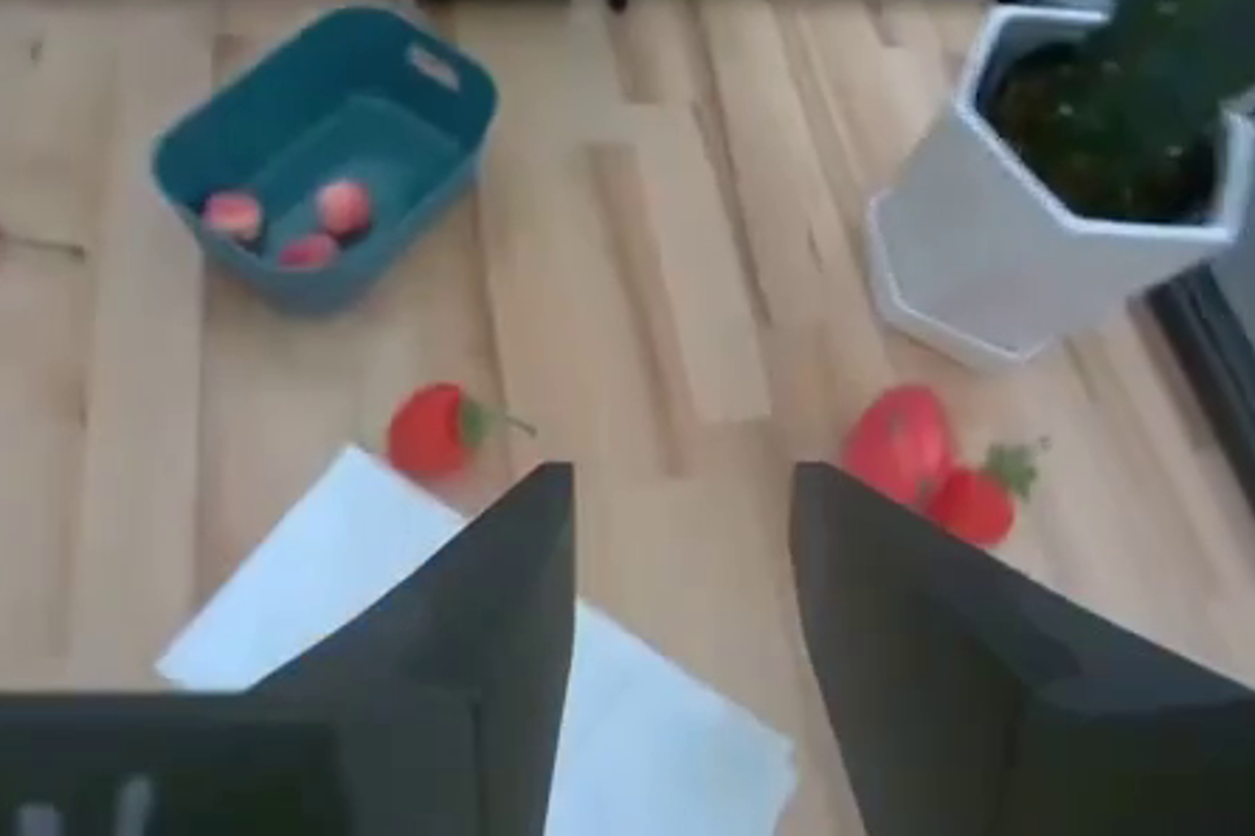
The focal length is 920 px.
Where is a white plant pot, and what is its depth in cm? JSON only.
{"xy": [1000, 271], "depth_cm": 42.3}
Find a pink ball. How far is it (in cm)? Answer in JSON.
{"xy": [344, 206], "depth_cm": 45.2}
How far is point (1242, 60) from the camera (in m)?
0.339
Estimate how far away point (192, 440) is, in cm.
40.5
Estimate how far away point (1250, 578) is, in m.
0.464
